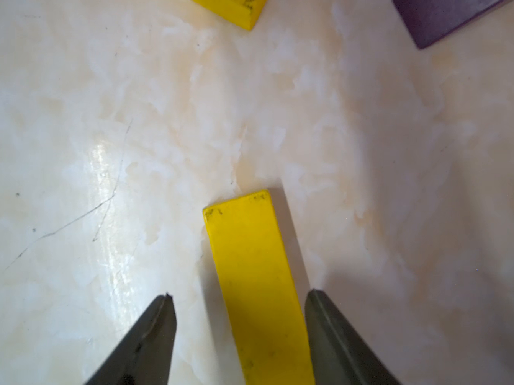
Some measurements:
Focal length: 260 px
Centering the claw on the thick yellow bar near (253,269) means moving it 5 mm to the right and 4 mm up.
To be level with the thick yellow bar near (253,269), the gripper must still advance 14 mm.
